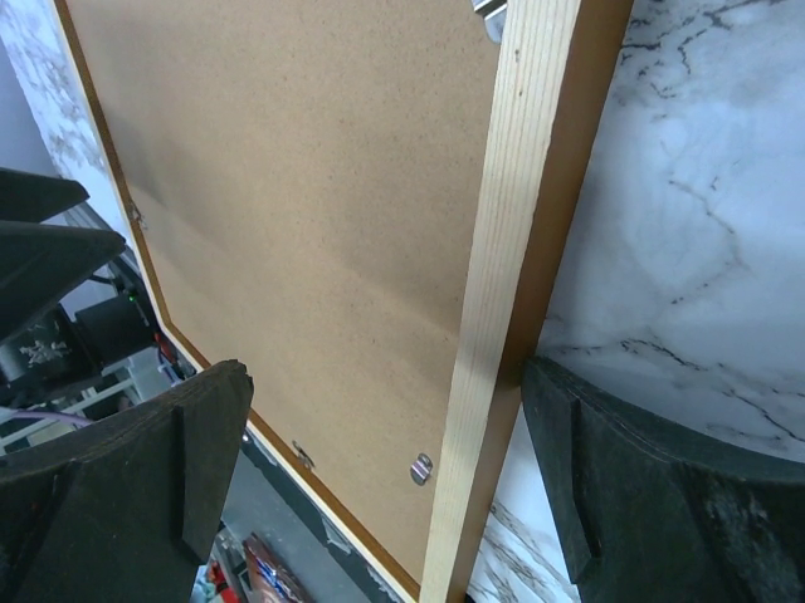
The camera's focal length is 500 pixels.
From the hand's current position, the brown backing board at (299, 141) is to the left.
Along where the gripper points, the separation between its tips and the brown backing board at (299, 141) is 8.4 centimetres.
